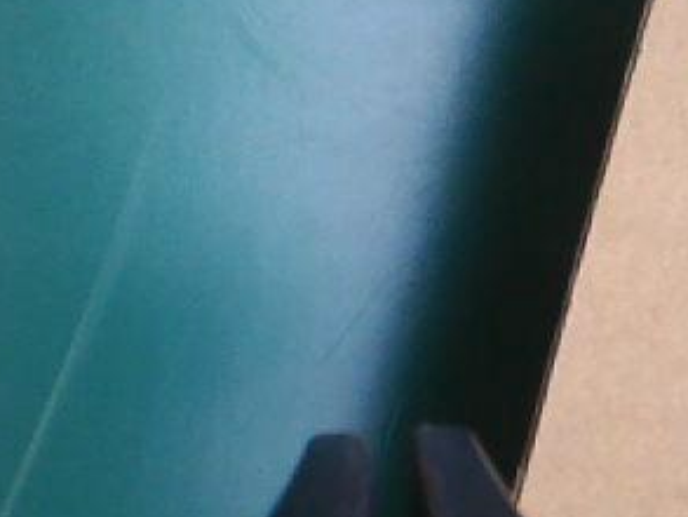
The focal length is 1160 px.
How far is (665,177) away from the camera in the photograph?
0.218 metres

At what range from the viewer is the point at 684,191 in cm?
22.4

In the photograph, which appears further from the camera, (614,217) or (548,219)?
(548,219)

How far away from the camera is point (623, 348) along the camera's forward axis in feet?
0.720

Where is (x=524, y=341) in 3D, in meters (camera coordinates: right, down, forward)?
(0.041, 0.019, 0.266)

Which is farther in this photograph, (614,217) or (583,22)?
(583,22)

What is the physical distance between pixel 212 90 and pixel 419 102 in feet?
0.151

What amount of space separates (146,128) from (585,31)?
0.102 metres

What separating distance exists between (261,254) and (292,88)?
0.122 ft

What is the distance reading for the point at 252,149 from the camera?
251mm

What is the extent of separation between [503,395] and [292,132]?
0.077 meters

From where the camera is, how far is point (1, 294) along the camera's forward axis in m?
0.244

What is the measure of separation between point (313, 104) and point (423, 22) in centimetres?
3.1

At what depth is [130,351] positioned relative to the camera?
9.83 inches

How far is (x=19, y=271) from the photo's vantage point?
0.801 ft

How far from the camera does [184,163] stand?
24.9cm

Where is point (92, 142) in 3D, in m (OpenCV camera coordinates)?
(-0.053, -0.025, 0.245)

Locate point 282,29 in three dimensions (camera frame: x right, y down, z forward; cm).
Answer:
(-1.3, -5.0, 25.1)

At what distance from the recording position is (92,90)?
0.244 meters

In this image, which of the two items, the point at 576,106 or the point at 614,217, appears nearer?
the point at 614,217

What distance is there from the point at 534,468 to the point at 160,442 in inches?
3.41
